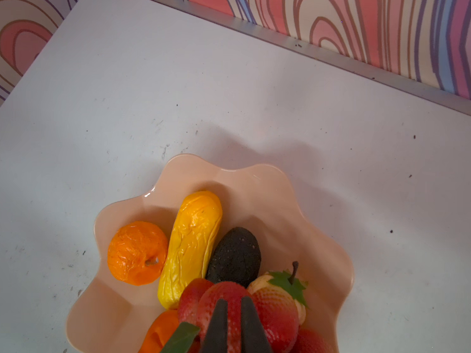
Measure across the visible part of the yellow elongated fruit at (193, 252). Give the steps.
Physical size ~ 4.1 cm
Endpoints: (169, 244), (209, 257)
Size in pixels = sqrt((209 - 169)**2 + (257 - 244)**2) = 42 px
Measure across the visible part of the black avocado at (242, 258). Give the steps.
Physical size ~ 4.9 cm
Endpoints: (213, 250), (260, 264)
Size in pixels = sqrt((260 - 213)**2 + (264 - 250)**2) = 49 px
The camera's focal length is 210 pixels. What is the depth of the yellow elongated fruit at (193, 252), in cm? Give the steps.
Distance from the camera = focal length * physical size / size in pixels = 210 * 4.1 / 42 = 20.5 cm
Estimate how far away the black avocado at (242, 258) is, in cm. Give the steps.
Distance from the camera = focal length * physical size / size in pixels = 210 * 4.9 / 49 = 21.0 cm
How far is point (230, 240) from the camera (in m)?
0.21
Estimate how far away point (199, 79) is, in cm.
31.7
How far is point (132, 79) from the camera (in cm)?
33.5
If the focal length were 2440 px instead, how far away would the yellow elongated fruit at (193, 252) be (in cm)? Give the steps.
Distance from the camera = focal length * physical size / size in pixels = 2440 * 4.1 / 42 = 238.2 cm
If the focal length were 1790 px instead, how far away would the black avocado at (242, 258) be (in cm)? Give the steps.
Distance from the camera = focal length * physical size / size in pixels = 1790 * 4.9 / 49 = 179.0 cm
